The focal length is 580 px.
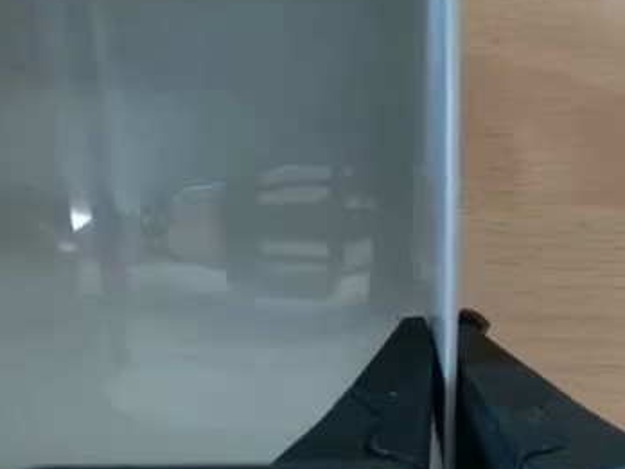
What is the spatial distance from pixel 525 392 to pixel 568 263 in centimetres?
7.0

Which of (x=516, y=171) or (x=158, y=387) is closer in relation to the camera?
(x=516, y=171)

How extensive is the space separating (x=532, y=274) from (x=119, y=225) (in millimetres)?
101

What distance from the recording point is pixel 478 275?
0.450ft

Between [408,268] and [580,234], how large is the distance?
4.1 cm

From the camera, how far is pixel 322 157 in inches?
5.26

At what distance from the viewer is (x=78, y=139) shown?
5.72 inches

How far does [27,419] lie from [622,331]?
0.516 feet

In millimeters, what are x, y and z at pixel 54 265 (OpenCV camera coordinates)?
(-65, 8, 156)

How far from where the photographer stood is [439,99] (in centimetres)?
13.0

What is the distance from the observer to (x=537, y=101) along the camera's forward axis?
12.7 cm

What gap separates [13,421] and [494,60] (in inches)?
6.15

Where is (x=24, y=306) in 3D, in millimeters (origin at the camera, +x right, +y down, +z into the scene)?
(-75, 19, 161)

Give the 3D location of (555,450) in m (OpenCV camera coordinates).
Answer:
(0.026, 0.023, 0.058)

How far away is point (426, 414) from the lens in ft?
0.223

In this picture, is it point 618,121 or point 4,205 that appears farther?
point 4,205

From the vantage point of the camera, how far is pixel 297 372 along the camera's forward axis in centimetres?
14.7

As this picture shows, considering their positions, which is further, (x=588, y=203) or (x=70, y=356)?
(x=70, y=356)

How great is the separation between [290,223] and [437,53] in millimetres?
51

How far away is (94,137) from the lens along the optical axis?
0.144 m

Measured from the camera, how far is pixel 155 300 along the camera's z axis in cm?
15.2
